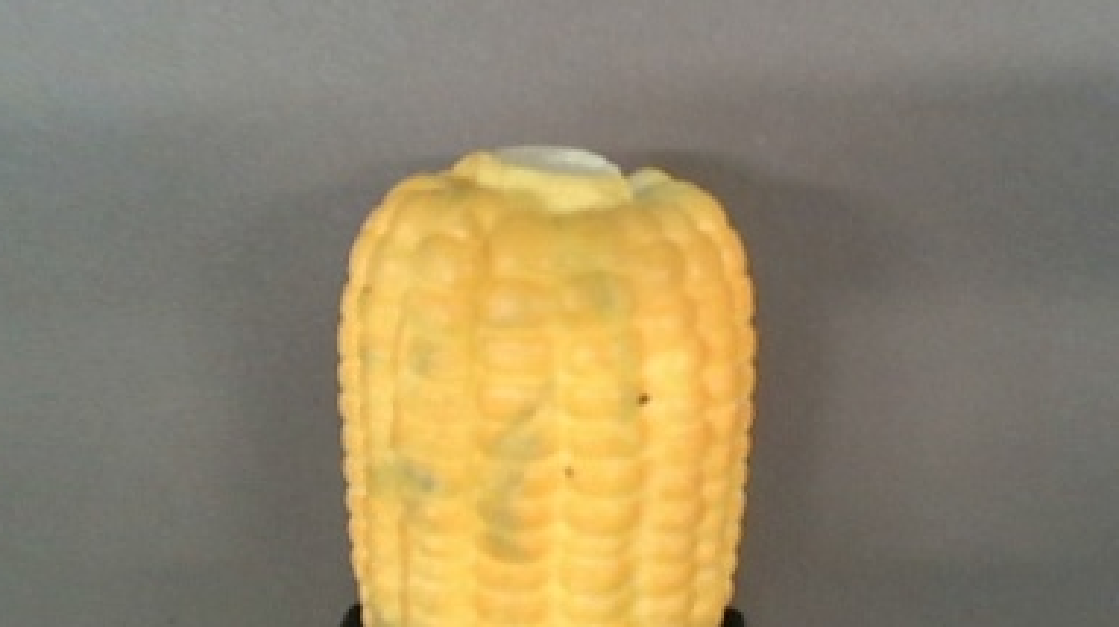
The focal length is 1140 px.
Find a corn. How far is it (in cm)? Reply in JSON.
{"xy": [543, 317], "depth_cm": 12.2}
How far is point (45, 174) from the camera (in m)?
0.164
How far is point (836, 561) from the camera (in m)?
0.172
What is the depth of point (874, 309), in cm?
16.2
